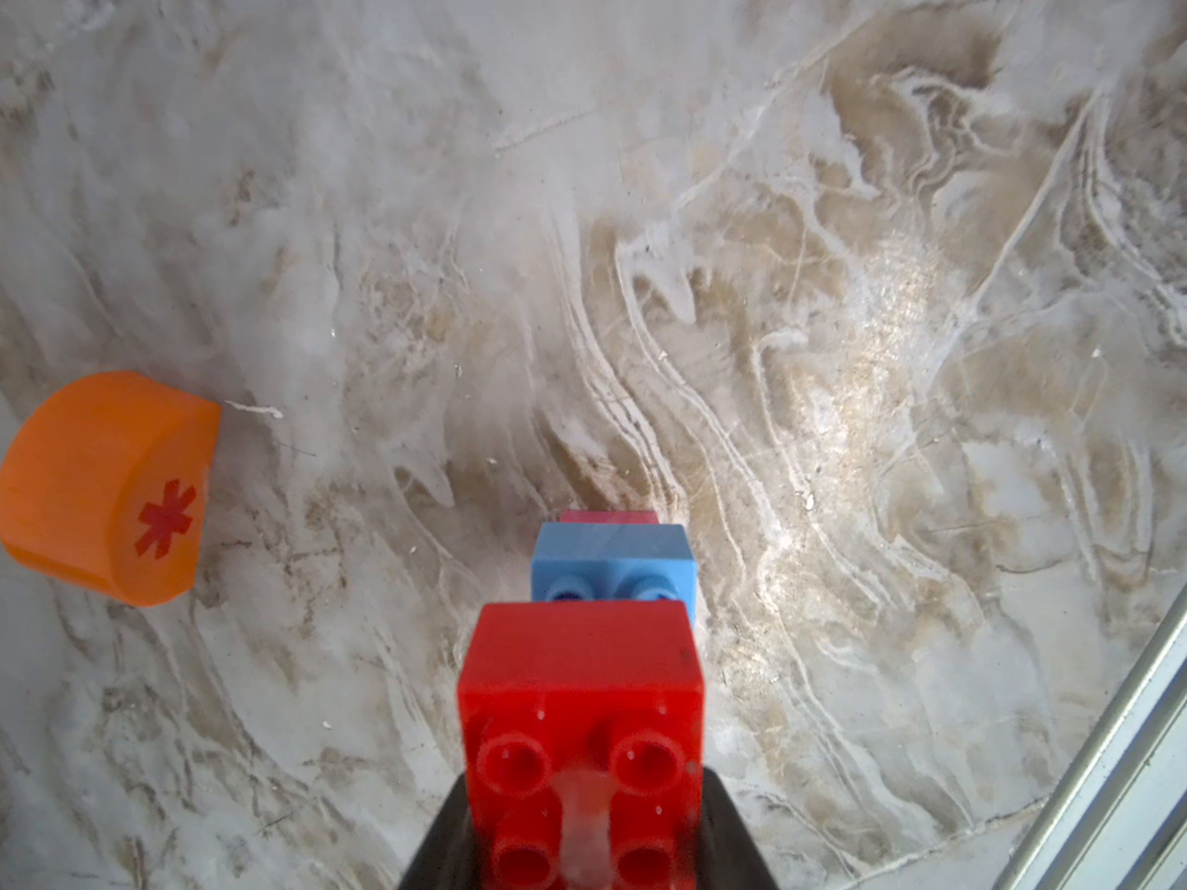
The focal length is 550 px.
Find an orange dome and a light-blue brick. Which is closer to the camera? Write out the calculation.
Orange dome: at (104, 486), depth: about 14.9 cm
Light-blue brick: at (612, 560), depth: about 10.3 cm
Depths: 10.3 < 14.9
Closer: light-blue brick
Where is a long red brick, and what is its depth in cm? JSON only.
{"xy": [578, 682], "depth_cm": 6.9}
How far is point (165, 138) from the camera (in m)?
0.158
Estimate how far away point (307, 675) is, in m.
0.201
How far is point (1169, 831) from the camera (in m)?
0.210
